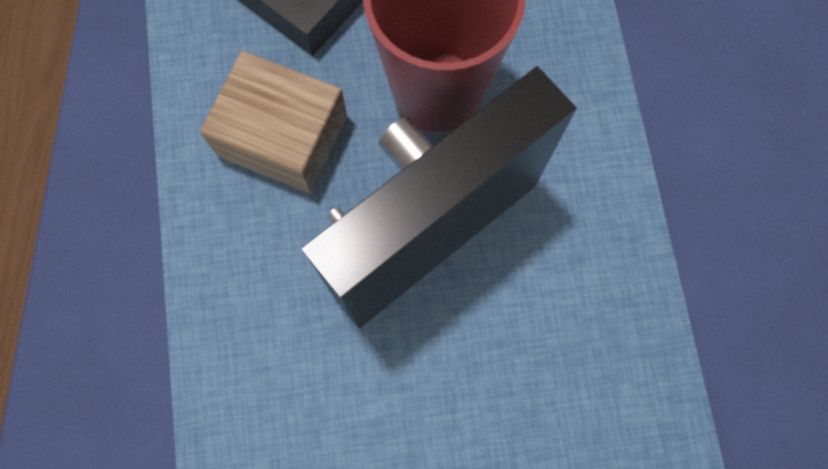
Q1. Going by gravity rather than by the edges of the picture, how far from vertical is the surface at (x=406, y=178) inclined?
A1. About 90 deg

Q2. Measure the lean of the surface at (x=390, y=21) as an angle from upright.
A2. About 7 deg

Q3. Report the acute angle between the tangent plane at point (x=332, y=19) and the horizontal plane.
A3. About 90 deg

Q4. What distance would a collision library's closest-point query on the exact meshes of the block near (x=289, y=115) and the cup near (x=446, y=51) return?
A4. About 2.2 centimetres

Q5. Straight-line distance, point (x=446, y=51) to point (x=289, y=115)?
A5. About 9.6 centimetres

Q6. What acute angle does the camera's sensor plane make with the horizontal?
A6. About 14 deg

